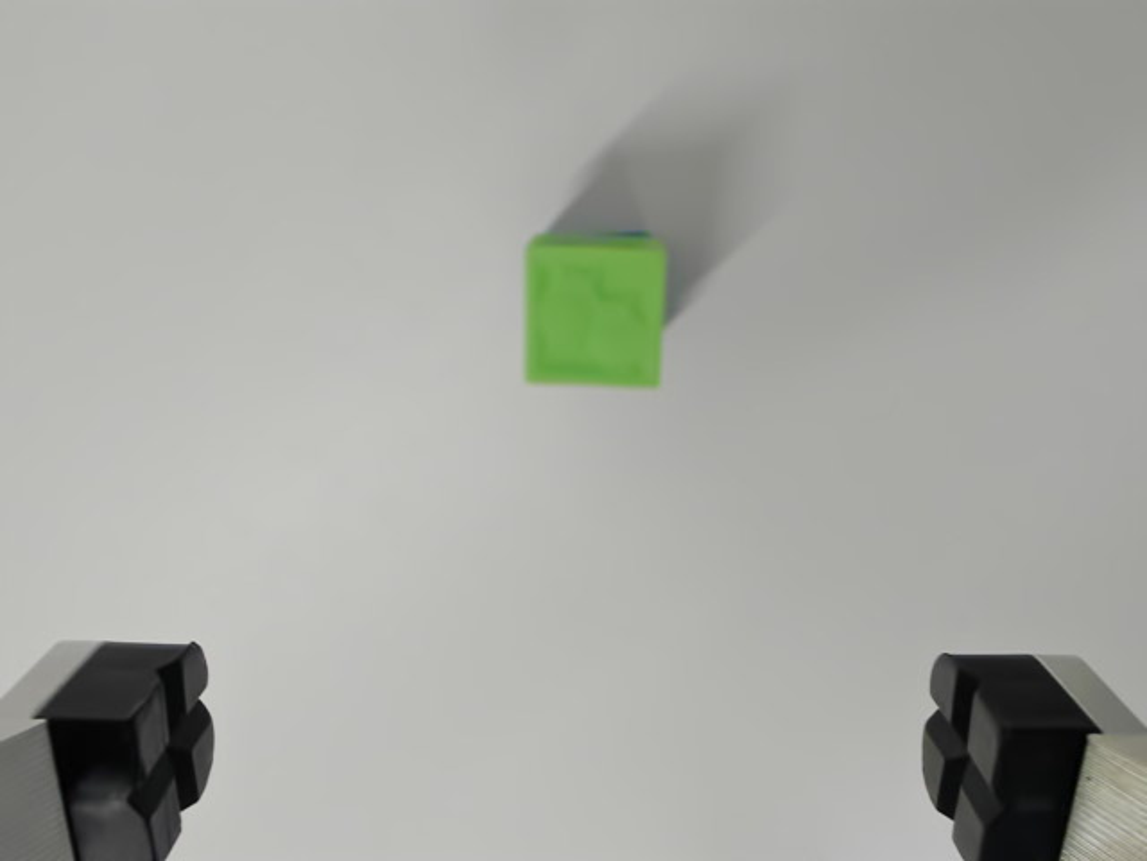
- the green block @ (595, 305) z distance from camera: 354 millimeters
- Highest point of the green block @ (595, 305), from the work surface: 104 millimeters
